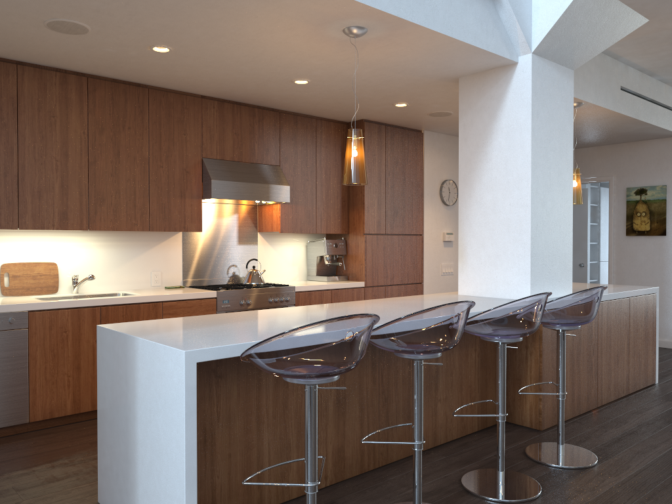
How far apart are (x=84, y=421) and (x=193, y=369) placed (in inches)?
94.8

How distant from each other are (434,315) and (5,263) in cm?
338

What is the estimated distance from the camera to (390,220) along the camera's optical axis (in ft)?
20.0

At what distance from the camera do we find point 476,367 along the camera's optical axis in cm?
383

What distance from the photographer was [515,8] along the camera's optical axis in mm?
3803

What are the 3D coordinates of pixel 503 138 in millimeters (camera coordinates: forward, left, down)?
(4113, -1185, -805)

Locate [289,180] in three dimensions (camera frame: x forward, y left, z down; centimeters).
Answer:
(551, 44, -67)

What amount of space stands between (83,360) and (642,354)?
176 inches

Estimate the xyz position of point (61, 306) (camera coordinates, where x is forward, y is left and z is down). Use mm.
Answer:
(3953, 1866, 372)

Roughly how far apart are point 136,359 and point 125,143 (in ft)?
8.22

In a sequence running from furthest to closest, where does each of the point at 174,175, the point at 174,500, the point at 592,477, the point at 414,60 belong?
the point at 174,175
the point at 414,60
the point at 592,477
the point at 174,500

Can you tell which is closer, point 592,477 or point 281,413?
point 281,413

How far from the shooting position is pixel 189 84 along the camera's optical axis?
459 centimetres

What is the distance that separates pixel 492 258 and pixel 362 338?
2.40 metres

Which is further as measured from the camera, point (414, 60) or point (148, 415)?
point (414, 60)

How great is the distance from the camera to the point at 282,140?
5.45 meters

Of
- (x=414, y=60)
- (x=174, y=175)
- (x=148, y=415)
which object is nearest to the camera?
(x=148, y=415)

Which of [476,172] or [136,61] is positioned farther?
[476,172]

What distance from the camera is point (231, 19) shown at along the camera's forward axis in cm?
324

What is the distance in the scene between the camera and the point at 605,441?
3.67 m

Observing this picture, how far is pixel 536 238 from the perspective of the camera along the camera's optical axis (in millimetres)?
4017

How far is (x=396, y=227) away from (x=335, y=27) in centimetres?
307

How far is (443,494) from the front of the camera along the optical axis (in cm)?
290
